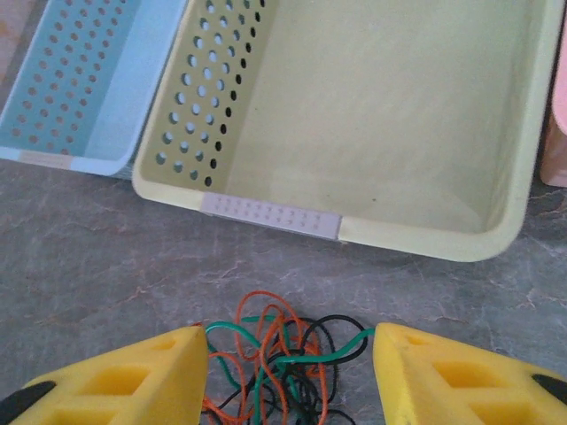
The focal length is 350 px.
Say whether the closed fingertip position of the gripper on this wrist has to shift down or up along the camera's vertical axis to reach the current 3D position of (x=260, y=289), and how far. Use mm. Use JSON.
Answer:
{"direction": "down", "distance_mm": 23}

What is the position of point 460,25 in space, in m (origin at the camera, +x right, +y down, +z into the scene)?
(0.116, -0.123, 0.229)

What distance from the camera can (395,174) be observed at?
0.737 feet

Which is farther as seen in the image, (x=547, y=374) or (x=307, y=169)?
(x=307, y=169)

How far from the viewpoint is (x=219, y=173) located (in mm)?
278

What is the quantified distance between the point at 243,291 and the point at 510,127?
19.7 cm

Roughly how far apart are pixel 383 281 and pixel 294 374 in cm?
8.0

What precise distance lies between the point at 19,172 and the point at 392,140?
0.481 m

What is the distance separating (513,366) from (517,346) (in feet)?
0.454

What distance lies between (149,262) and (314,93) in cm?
20.3

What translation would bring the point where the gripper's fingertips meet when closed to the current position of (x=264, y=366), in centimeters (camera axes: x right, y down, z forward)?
(-1.4, 6.2, 12.1)

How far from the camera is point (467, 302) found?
19.1 centimetres

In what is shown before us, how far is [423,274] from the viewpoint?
0.205 meters

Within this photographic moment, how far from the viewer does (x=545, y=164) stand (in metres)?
0.167

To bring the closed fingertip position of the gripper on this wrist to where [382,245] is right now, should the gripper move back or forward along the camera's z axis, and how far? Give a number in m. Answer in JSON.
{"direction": "forward", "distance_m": 0.045}

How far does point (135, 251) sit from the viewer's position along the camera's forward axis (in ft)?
1.048

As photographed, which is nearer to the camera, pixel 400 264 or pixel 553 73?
pixel 553 73

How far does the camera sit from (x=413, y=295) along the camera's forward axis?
0.205 metres

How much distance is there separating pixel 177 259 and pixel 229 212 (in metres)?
0.139

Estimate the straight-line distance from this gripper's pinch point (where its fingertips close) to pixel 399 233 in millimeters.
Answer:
66

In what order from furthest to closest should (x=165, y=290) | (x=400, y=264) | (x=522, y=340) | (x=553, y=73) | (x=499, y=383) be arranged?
(x=165, y=290)
(x=400, y=264)
(x=522, y=340)
(x=553, y=73)
(x=499, y=383)

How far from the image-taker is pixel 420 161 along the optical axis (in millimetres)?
219

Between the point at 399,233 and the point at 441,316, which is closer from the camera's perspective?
the point at 399,233

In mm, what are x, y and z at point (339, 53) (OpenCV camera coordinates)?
(41, -121, 267)

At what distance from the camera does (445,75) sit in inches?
8.86

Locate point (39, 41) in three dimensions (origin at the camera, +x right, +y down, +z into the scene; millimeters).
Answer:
(-246, -167, 341)

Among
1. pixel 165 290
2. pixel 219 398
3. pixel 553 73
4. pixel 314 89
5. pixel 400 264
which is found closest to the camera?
pixel 553 73
